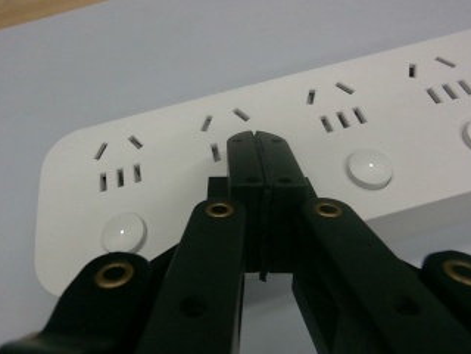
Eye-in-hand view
Locate a button with one point.
=> column 368, row 168
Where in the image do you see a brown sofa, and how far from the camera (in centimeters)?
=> I can't find the brown sofa in this picture.
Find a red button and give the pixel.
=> I can't see the red button here.
